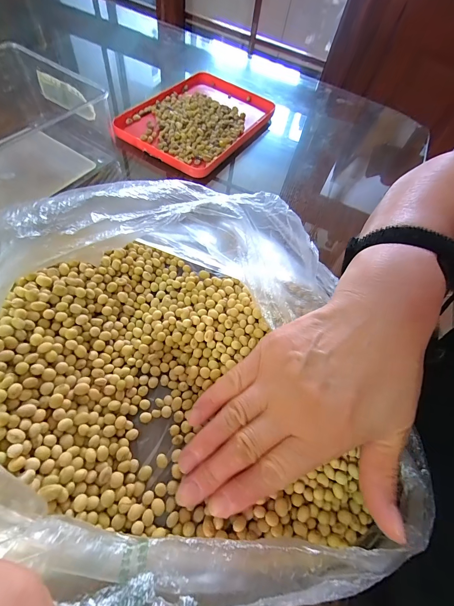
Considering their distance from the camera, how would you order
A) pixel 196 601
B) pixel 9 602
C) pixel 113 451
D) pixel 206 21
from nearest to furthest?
pixel 9 602, pixel 196 601, pixel 113 451, pixel 206 21

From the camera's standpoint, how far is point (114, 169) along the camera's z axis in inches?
13.36

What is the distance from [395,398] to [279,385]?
0.062 metres

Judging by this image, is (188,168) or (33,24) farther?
(33,24)

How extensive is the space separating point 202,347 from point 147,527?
112mm

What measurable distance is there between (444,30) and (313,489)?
1.036m

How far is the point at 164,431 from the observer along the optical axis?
19.8cm

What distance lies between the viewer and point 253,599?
0.119 meters

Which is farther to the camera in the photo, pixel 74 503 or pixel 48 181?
pixel 48 181

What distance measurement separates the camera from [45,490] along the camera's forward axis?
5.78 inches

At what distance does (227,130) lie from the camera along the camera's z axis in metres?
0.372

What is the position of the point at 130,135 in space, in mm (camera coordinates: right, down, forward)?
(-113, -197, 337)

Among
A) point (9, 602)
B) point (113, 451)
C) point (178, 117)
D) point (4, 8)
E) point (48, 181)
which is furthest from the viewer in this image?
point (4, 8)

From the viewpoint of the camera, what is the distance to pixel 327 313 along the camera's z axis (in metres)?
0.178

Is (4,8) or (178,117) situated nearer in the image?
(178,117)

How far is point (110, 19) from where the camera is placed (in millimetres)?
1110

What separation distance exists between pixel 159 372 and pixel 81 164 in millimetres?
253

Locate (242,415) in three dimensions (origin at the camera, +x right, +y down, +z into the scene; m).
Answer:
(0.010, 0.068, 0.174)

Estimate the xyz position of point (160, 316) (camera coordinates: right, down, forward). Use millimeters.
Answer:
(-53, 11, 228)

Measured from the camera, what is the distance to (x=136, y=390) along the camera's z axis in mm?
205

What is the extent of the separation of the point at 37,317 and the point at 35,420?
0.065 metres

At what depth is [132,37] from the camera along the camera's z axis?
1.154 metres

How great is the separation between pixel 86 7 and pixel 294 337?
158.6 cm
